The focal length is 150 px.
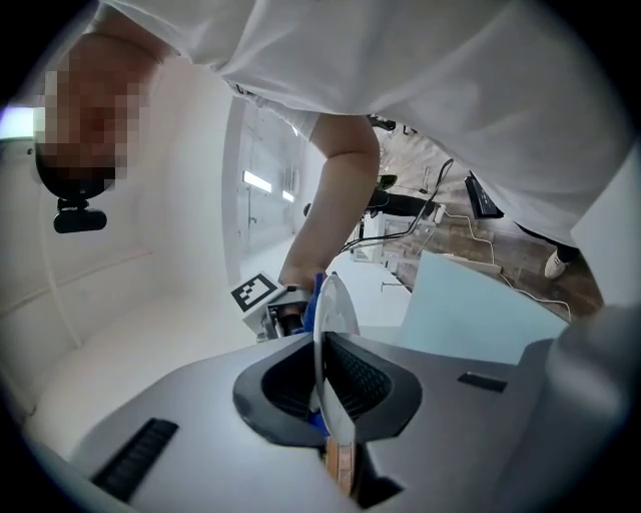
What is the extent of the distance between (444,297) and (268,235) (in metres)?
4.049

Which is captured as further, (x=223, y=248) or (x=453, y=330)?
(x=223, y=248)

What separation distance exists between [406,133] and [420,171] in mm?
978

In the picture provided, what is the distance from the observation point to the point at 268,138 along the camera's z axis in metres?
3.229

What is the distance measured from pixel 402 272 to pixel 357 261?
2.807 feet

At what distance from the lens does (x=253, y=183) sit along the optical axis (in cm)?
257.6

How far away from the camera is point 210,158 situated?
88.5 cm

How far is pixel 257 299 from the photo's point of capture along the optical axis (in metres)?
0.184

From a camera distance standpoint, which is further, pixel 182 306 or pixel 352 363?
pixel 182 306

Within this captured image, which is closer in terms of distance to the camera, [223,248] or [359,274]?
[223,248]

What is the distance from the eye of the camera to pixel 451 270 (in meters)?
0.537

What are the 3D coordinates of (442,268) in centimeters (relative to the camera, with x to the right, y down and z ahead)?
(58.0, 4.6, 59.9)

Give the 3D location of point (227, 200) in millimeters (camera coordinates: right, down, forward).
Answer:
(-726, -458, 1056)

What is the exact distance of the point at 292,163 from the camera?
476.4 cm

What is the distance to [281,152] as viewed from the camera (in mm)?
4153

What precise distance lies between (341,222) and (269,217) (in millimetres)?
4104

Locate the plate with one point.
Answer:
[330,326]

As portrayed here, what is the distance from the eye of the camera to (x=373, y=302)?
137.2cm
